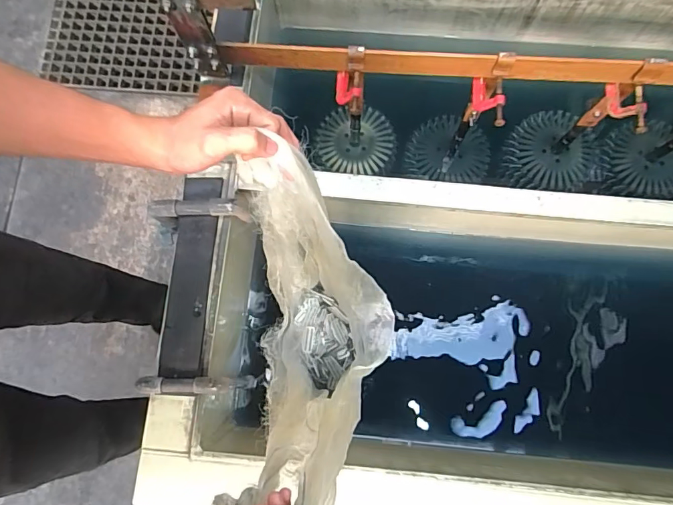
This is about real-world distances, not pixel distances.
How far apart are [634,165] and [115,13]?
5.327 ft

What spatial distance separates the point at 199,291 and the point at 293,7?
74.5cm

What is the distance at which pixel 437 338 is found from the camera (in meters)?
1.095

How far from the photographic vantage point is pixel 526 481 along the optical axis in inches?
29.87

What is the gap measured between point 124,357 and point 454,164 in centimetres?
105.7

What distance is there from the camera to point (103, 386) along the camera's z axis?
121.8 cm

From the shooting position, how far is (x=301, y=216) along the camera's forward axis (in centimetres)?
48.0

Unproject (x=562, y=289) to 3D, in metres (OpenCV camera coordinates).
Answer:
(0.547, 0.088, 1.079)

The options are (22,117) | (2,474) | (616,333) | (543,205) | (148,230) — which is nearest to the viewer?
(22,117)

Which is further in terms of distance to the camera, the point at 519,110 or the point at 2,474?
the point at 519,110

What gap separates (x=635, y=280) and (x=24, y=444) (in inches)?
59.49

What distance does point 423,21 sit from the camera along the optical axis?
1.126 metres

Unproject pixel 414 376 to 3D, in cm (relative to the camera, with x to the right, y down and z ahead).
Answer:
(19.1, 30.3, 109.5)

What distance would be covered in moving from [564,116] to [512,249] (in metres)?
0.369

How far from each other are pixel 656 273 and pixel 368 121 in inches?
36.23

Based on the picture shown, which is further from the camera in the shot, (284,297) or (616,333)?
(616,333)

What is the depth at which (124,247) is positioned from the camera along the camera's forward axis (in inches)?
51.44

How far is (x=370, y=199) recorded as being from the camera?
867 mm

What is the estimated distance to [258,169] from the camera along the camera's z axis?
0.427 metres

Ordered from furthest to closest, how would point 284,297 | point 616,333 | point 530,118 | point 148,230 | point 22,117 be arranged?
point 148,230 → point 530,118 → point 616,333 → point 284,297 → point 22,117

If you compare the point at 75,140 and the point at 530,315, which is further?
the point at 530,315

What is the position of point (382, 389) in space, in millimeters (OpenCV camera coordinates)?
(114, 336, 1097)

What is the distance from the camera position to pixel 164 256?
4.278 ft
